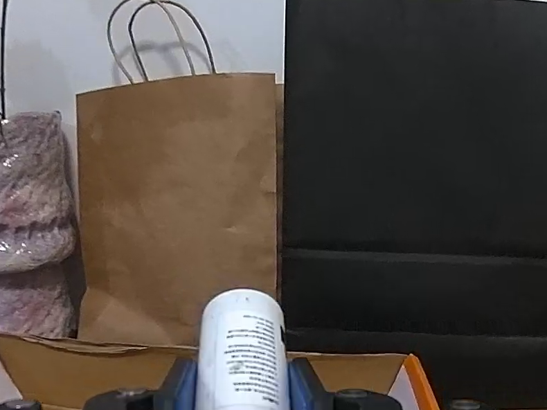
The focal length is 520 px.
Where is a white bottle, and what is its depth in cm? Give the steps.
Position in the image: (242, 408)
Edges: (196, 400), (289, 400)
Span in pixels = 289 - 196 = 93 px
Physical span ≈ 2.2 cm
Depth = focal length × physical span / span in pixels = 520 × 2.2 / 93 = 12.3 cm
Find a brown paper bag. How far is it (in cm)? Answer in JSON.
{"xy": [177, 158], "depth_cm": 45.0}
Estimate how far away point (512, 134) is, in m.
0.338
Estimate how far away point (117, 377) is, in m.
0.369
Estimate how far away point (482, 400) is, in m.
0.379
